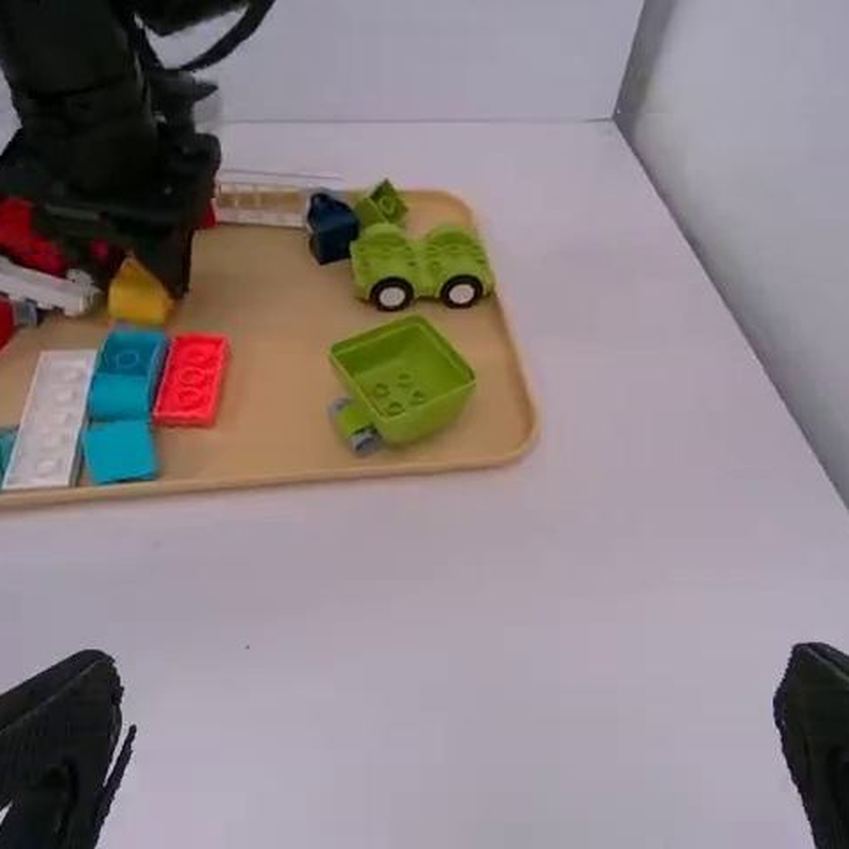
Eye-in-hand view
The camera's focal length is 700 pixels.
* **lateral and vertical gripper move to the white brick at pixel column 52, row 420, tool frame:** 22.2 cm to the left and 8.7 cm down.
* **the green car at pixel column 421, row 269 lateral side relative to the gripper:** Left.
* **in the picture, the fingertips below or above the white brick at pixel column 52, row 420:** Below.
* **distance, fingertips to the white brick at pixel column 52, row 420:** 36.3 cm.
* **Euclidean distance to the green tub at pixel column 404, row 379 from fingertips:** 32.3 cm.
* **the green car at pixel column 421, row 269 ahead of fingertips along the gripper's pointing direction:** 40.8 cm.
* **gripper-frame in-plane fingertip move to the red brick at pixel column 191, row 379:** 15.5 cm to the left and 7.8 cm down.
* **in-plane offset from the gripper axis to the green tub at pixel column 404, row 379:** 2.9 cm to the left and 7.8 cm down.
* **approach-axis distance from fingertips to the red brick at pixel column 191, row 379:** 31.2 cm.
